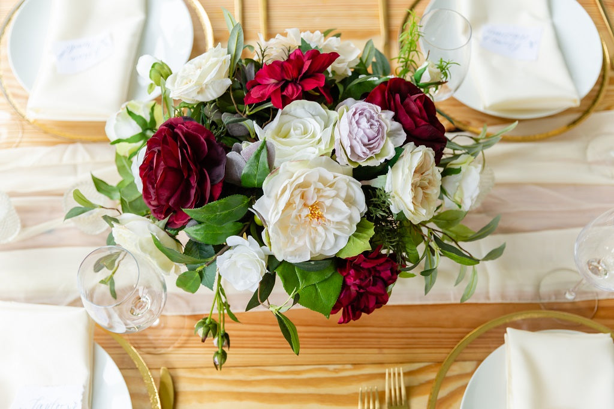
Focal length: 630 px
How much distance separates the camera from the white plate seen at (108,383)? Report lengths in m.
0.883 m
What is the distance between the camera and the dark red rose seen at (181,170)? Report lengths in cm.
65.3 cm
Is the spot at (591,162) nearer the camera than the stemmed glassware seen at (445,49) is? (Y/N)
N
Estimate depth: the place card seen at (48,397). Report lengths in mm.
859 mm
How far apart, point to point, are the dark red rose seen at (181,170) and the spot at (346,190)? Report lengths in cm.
17.3 cm
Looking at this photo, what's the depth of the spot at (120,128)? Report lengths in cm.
83.2 cm
